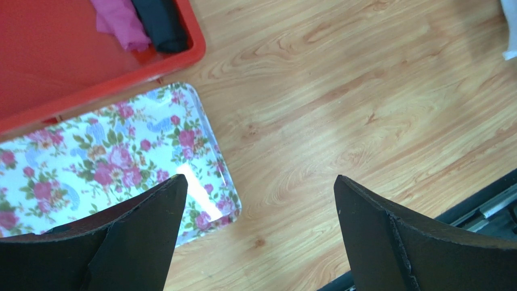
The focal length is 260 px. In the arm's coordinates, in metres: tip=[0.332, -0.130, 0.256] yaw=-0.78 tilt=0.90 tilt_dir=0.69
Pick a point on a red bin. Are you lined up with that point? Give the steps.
Red bin: pixel (61, 48)
Where the gripper would land if lowered straight down: (241, 162)
Error right in the picture ≈ -0.246 m
Error up in the picture ≈ 0.152 m
Picture right, in the arm's axes = (cos(yaw), sin(yaw)) = (cos(-0.78), sin(-0.78)) = (0.711, -0.703)
Picture up, in the arm's axes = (-sin(yaw), cos(yaw)) = (0.703, 0.711)
Move = error right · picture right + error up · picture up = -0.246 · (0.711, -0.703) + 0.152 · (0.703, 0.711) = (-0.068, 0.281) m
Target = tip + move = (0.332, -0.130) + (-0.068, 0.281) = (0.264, 0.151) m
Length of the move = √((-0.068)² + 0.281²) = 0.289 m
Lined up (within 0.02 m)? 0.289 ≥ 0.02, so no
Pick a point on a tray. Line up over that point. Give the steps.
Tray: pixel (121, 158)
Where the gripper would land if lowered straight down: (241, 162)
Error right in the picture ≈ -0.167 m
Error up in the picture ≈ 0.005 m
Picture right, in the arm's axes = (cos(yaw), sin(yaw)) = (cos(-0.78), sin(-0.78)) = (0.711, -0.703)
Picture up, in the arm's axes = (-sin(yaw), cos(yaw)) = (0.703, 0.711)
Move = error right · picture right + error up · picture up = -0.167 · (0.711, -0.703) + 0.005 · (0.703, 0.711) = (-0.115, 0.121) m
Target = tip + move = (0.332, -0.130) + (-0.115, 0.121) = (0.217, -0.009) m
Length of the move = √((-0.115)² + 0.121²) = 0.167 m
Lined up to begin with (within 0.02 m)? 0.167 ≥ 0.02, so no
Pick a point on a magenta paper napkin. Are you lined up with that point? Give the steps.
Magenta paper napkin: pixel (121, 21)
Where the gripper would land if lowered straight down: (241, 162)
Error right in the picture ≈ -0.156 m
Error up in the picture ≈ 0.179 m
Picture right, in the arm's axes = (cos(yaw), sin(yaw)) = (cos(-0.78), sin(-0.78)) = (0.711, -0.703)
Picture up, in the arm's axes = (-sin(yaw), cos(yaw)) = (0.703, 0.711)
Move = error right · picture right + error up · picture up = -0.156 · (0.711, -0.703) + 0.179 · (0.703, 0.711) = (0.015, 0.237) m
Target = tip + move = (0.332, -0.130) + (0.015, 0.237) = (0.347, 0.107) m
Length of the move = √(0.015² + 0.237²) = 0.237 m
Lined up (within 0.02 m)? 0.237 ≥ 0.02, so no
